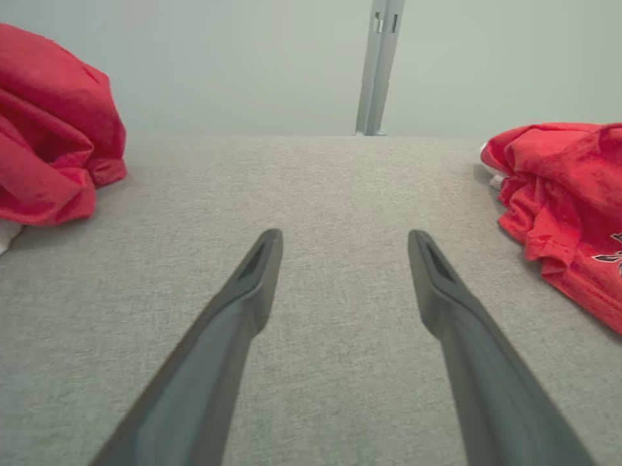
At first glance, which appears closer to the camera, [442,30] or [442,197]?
[442,197]

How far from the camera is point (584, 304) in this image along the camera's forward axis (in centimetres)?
19.8

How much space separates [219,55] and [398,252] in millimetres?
494

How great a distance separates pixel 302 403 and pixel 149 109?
591 mm

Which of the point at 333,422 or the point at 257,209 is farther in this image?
the point at 257,209

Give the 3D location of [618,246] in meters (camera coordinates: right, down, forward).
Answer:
(0.213, 0.010, 0.199)

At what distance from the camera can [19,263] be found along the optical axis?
20.8 cm

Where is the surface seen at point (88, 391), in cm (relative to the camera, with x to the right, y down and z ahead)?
(-10.5, 7.5, 15.4)

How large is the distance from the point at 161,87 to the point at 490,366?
63.9cm

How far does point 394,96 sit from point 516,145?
45.8cm

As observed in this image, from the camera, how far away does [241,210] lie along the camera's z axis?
0.26m

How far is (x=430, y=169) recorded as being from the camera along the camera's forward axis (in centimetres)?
33.1

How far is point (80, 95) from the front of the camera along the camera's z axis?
8.66 inches

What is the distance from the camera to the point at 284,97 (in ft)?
1.97

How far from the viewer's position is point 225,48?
1.751 ft

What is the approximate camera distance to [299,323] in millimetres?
186

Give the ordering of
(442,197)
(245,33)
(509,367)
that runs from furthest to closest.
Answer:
(245,33) > (442,197) > (509,367)

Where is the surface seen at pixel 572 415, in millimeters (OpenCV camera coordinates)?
(138, 97, 155)

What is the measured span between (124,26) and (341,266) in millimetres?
538

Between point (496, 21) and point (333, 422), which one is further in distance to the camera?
point (496, 21)

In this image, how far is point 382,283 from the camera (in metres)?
0.21

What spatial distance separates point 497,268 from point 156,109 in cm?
59.8

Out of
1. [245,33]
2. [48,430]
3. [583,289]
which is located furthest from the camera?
[245,33]
